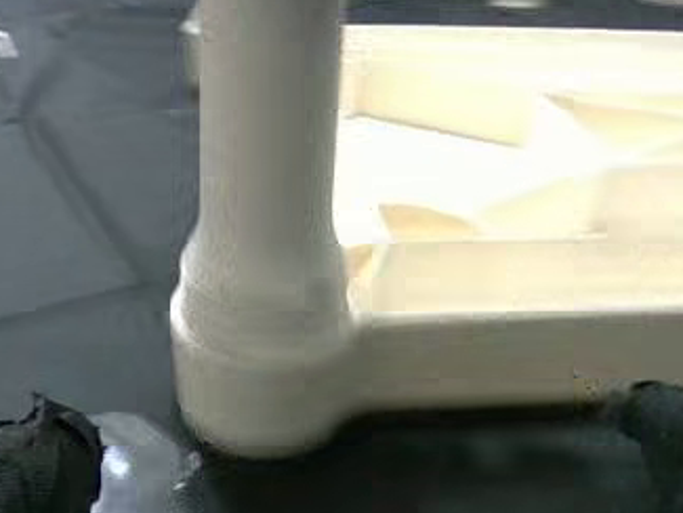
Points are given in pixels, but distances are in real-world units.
[request] From pixel [270, 122], how far is pixel [51, 291]?
[reply] 160mm
[request] Identify the one closer to the camera: pixel [377, 284] or pixel [131, 305].
[reply] pixel [377, 284]
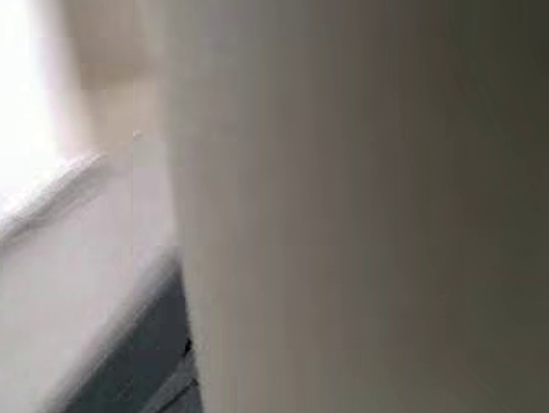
[request] From pixel [384, 5], how far is pixel [436, 67]?
[reply] 5mm
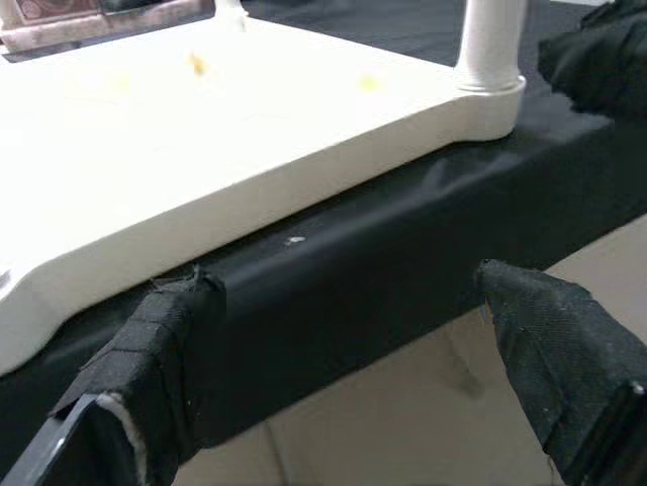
[request] From pixel [547, 165], how far is pixel [498, 206]?
[reply] 42mm
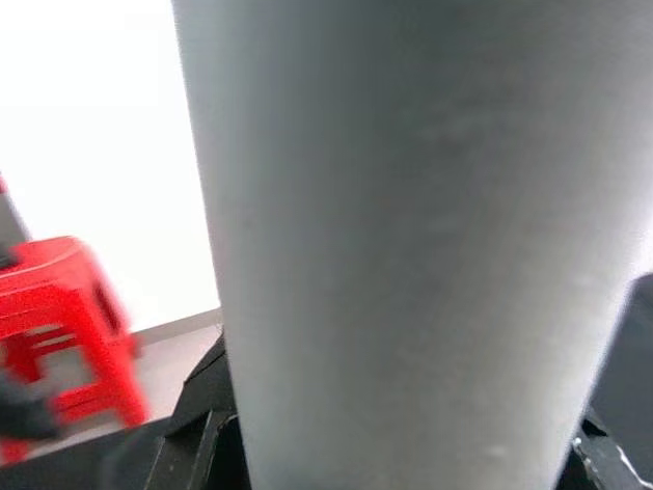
[request] From pixel [232, 96], how far is pixel [511, 448]?
[reply] 58mm
